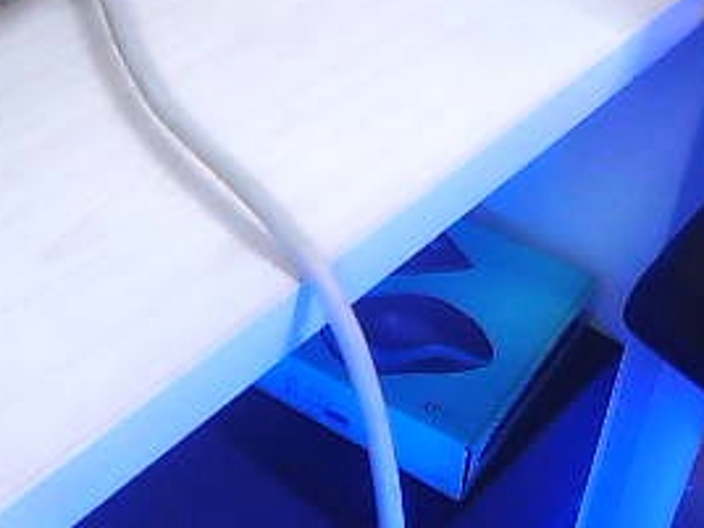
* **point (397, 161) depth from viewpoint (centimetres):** 34.9
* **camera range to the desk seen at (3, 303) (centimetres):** 29.3
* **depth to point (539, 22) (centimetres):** 41.2
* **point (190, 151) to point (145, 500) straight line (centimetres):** 46.3
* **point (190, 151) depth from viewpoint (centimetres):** 34.2
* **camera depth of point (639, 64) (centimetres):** 42.3
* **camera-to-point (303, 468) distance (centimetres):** 64.6
